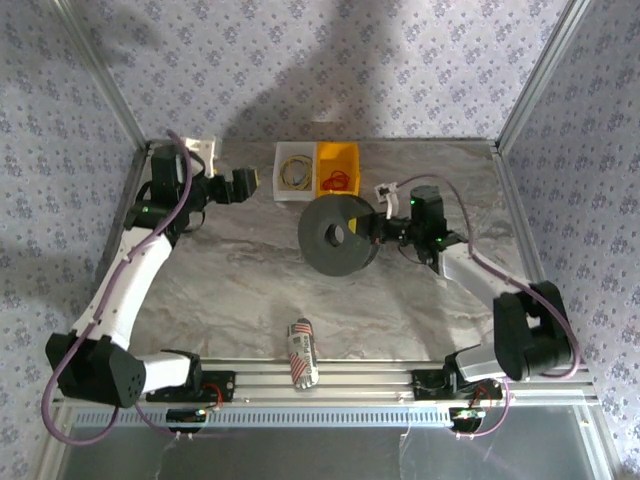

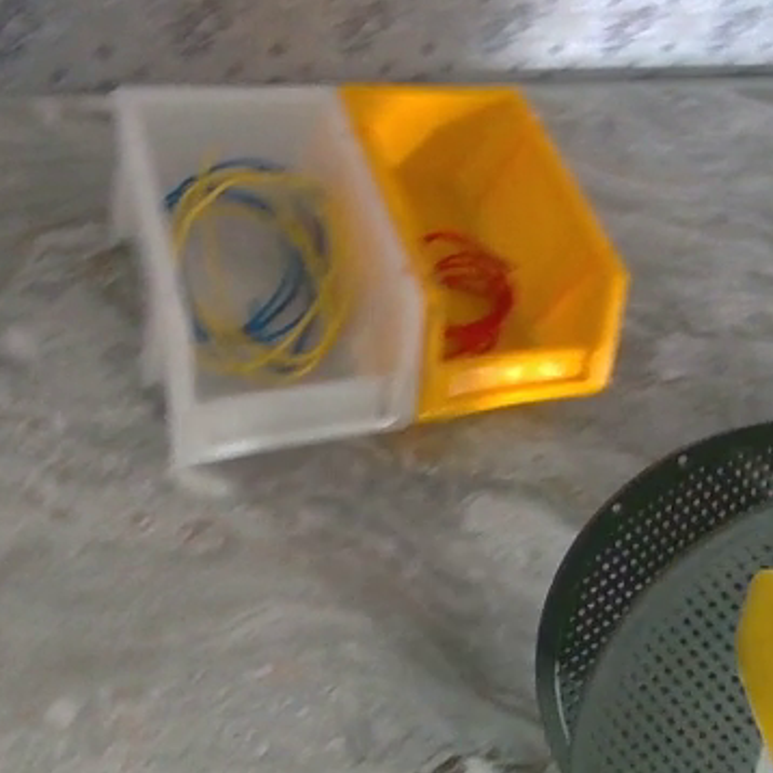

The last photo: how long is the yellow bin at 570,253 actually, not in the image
Maybe 18.4 centimetres.
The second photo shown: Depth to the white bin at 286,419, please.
The white bin at 286,419 sits about 39.0 centimetres away.
